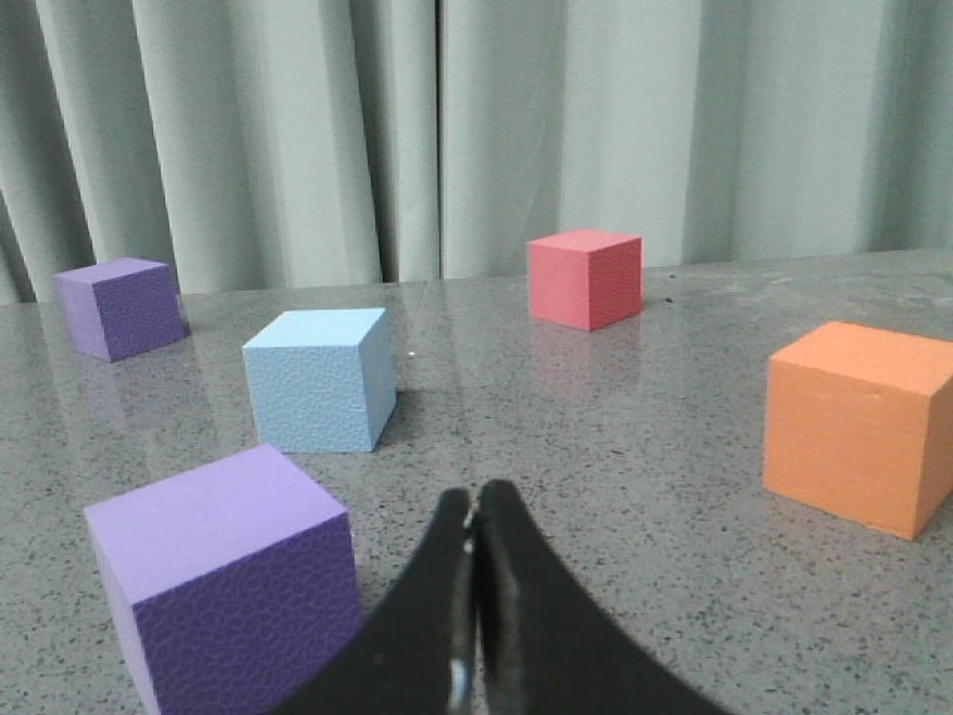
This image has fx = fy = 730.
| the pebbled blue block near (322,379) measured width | 8.2 centimeters |
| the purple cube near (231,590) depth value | 19.8 centimeters |
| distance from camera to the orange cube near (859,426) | 28.2 centimeters |
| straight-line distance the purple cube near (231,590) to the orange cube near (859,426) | 23.1 centimeters |
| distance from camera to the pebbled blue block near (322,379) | 36.9 centimeters |
